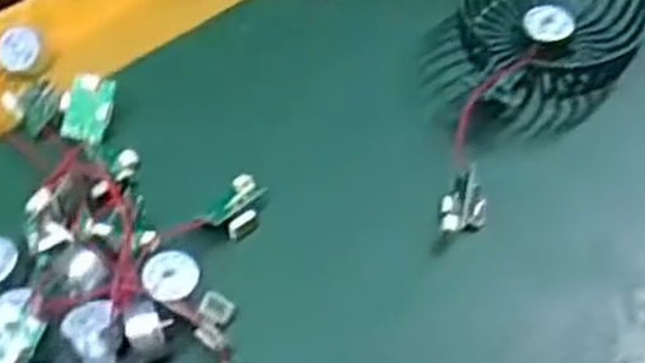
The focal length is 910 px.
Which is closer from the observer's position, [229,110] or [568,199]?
[229,110]

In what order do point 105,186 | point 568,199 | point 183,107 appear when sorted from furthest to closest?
point 568,199, point 183,107, point 105,186

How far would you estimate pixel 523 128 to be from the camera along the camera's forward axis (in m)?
0.451

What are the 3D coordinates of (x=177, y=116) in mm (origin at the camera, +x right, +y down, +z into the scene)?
(-76, -34, 469)

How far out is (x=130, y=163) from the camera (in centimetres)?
42.1

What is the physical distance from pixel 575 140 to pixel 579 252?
9.6 cm

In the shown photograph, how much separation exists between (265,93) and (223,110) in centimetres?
2.4

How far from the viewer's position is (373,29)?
18.92 inches

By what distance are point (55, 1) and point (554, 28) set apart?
0.264m

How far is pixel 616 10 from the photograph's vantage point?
0.474 metres

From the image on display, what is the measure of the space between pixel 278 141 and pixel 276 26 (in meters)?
0.063

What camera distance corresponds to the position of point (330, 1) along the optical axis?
1.610 ft

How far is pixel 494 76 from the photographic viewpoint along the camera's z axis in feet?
1.424

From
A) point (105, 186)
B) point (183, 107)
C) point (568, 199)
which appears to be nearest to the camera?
point (105, 186)

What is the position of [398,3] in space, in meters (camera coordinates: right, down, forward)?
(0.040, -0.095, 0.488)

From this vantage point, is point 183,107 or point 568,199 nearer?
point 183,107

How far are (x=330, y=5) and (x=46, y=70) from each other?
0.501 ft

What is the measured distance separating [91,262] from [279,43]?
167mm

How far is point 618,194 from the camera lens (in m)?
0.776

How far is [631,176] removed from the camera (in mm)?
767

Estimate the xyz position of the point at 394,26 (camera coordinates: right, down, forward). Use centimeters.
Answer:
(3.7, -8.1, 48.0)

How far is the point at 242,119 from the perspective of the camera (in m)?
0.471
